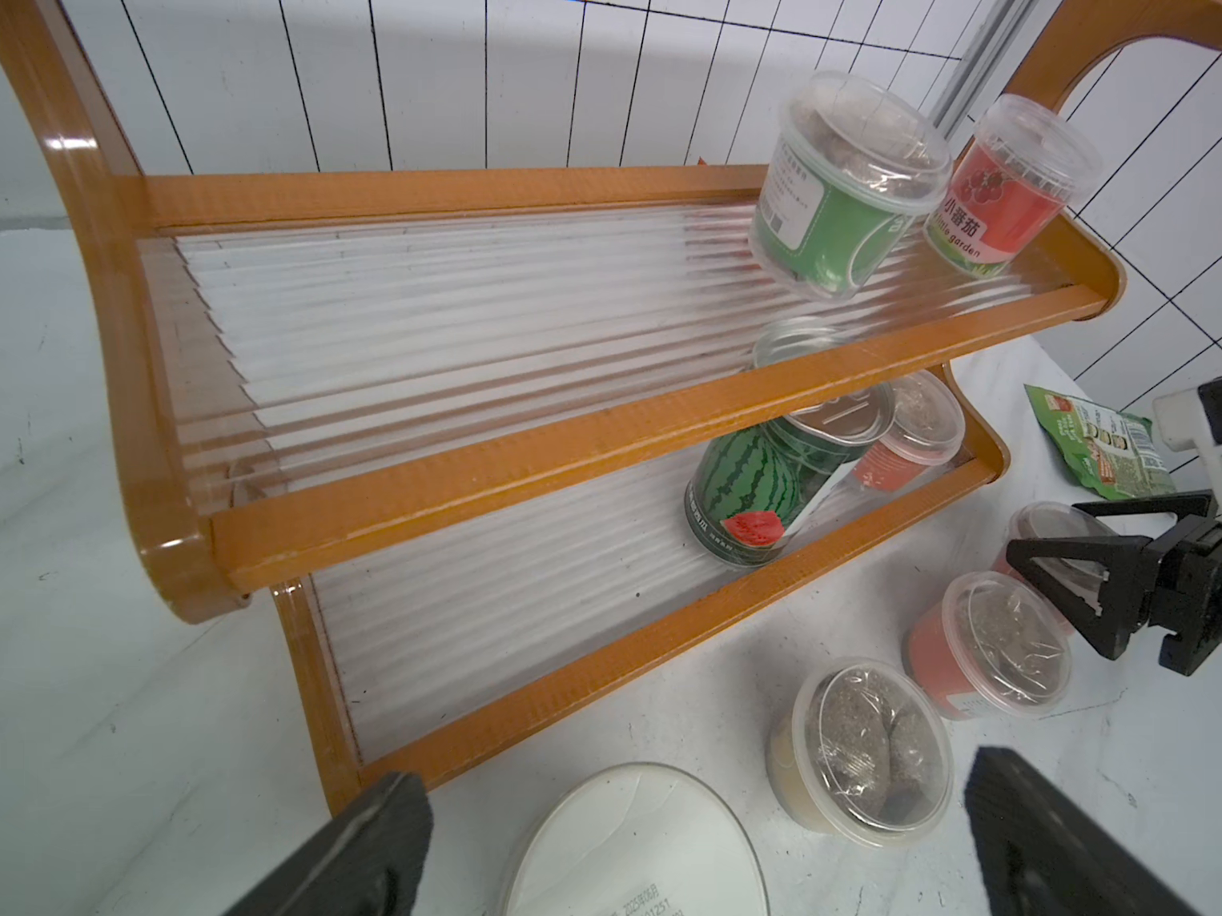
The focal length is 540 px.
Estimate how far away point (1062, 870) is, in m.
0.071
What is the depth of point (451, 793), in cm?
24.4
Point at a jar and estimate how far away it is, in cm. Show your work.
Position in the image: (633, 866)
Edges: (512, 861), (757, 861)
Size in pixels = 757 - 512 = 245 px
Actual size ≈ 7.8 cm
Depth = focal length * actual size / size in pixels = 540 * 7.8 / 245 = 17.2 cm
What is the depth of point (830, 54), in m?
0.559
